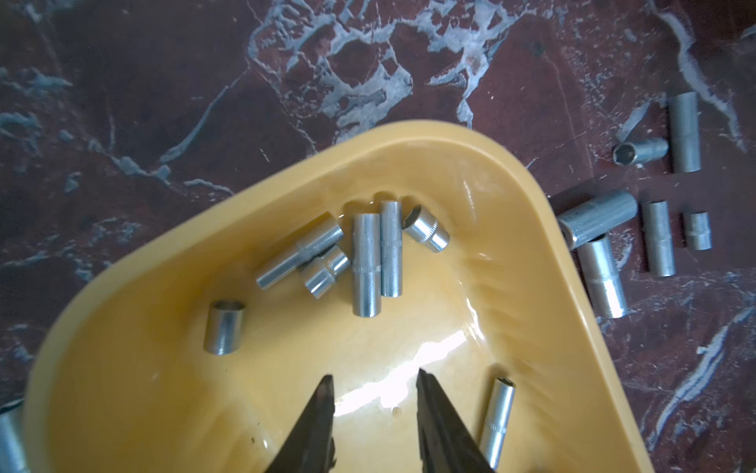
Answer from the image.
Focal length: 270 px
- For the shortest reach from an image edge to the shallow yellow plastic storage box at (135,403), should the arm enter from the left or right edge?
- Left.
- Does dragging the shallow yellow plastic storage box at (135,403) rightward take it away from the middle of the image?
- No.
